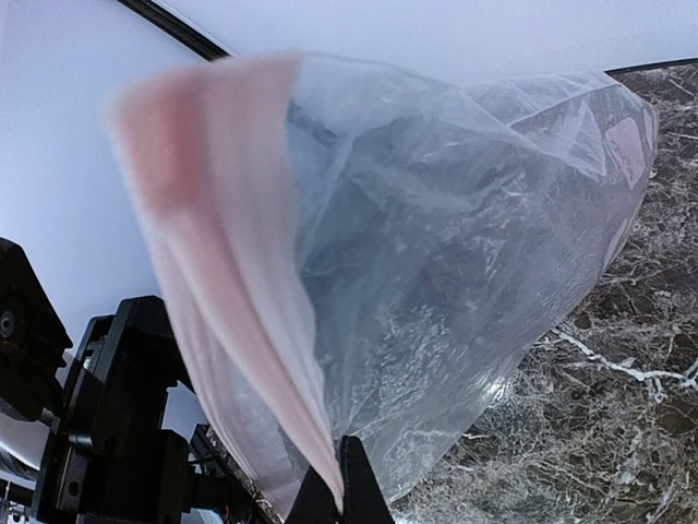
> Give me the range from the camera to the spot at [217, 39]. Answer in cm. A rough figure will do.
67 cm
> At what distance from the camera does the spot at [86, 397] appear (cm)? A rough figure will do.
12 cm
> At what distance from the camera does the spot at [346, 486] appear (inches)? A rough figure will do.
3 in
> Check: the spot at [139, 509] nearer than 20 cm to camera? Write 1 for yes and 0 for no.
1
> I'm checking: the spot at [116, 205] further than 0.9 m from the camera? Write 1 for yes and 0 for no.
0
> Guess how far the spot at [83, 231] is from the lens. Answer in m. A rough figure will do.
0.58 m
